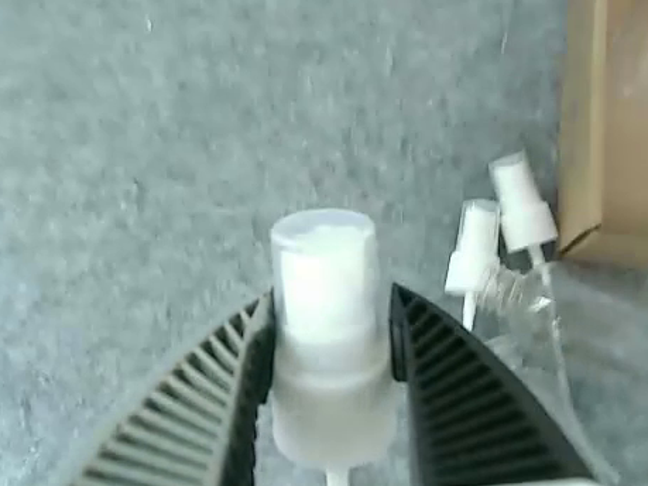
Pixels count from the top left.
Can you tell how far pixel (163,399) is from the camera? Roughly 10.3 centimetres.
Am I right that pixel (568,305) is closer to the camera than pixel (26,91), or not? Yes.
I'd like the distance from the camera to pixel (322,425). Roughly 13.1 centimetres.
